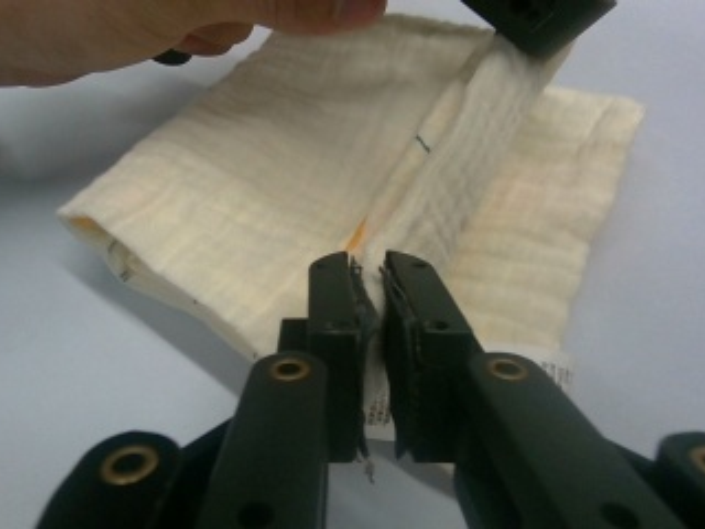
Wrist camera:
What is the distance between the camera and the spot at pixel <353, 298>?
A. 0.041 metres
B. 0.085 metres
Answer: B.
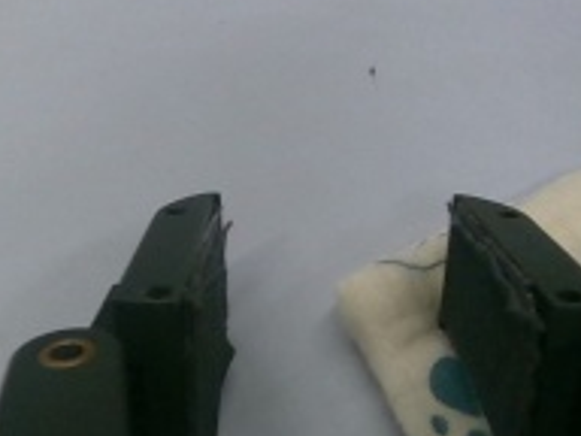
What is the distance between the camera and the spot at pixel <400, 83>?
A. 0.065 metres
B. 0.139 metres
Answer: B.
